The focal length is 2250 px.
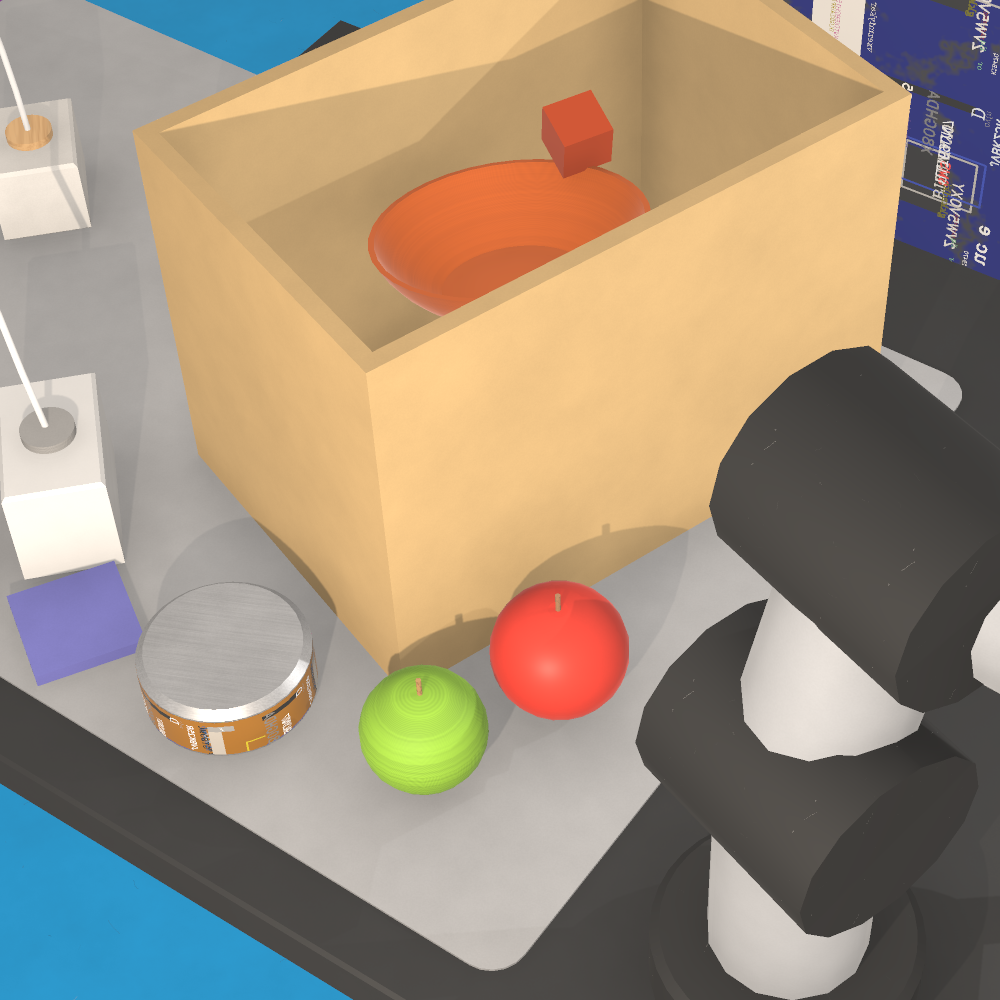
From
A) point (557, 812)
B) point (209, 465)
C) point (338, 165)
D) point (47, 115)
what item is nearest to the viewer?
point (557, 812)

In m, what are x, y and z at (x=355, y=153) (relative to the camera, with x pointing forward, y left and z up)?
(1.126, 0.072, 0.173)

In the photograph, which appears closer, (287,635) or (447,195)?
(287,635)

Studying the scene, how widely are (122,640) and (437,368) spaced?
25.8cm

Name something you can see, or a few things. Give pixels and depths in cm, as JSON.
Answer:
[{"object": "block", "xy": [577, 133], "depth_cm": 111.7}, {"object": "can", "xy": [227, 668], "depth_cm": 106.5}]

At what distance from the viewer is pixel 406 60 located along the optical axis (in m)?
1.108

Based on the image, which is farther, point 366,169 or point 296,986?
point 296,986

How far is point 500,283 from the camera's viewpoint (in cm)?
111.9

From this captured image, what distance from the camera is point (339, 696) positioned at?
3.595ft

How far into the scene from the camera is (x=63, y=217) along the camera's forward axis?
1.323 m

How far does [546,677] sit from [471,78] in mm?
315

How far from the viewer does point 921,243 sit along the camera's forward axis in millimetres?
1535

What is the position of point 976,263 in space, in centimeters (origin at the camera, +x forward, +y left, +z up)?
(151.7, -32.1, 15.9)

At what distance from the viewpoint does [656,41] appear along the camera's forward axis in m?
1.190

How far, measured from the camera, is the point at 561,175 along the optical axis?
1146 millimetres

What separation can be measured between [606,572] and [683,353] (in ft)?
0.443

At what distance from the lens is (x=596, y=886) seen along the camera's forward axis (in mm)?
1020

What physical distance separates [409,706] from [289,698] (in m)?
0.071
